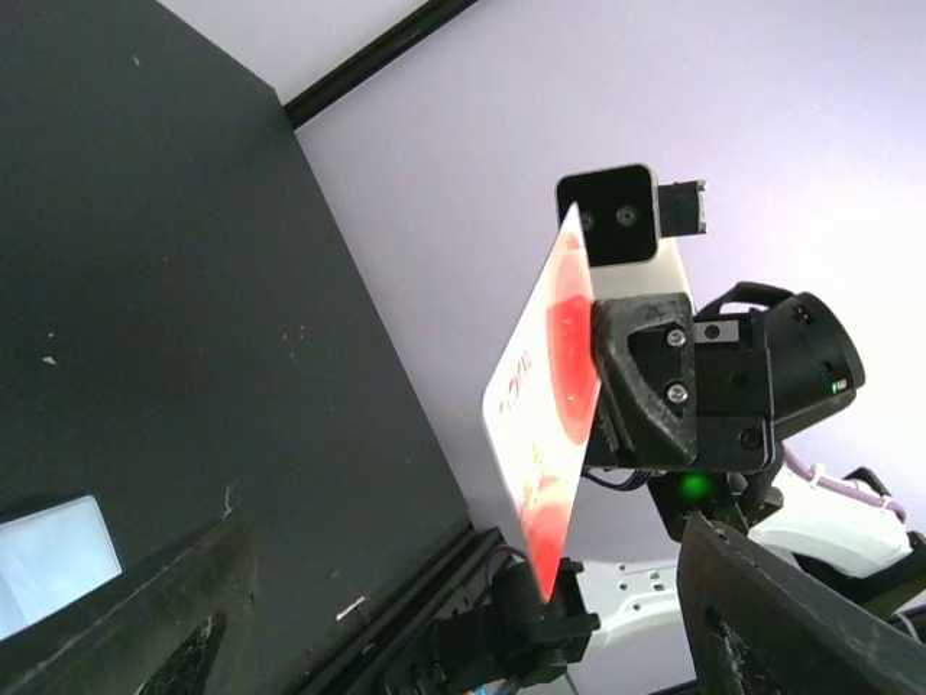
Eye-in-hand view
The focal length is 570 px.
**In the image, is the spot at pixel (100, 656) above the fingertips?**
no

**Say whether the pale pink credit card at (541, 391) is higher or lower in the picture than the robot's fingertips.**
higher

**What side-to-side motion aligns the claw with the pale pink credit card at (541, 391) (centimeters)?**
right by 1.5 centimeters

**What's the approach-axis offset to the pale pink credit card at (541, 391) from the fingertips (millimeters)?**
31 millimeters

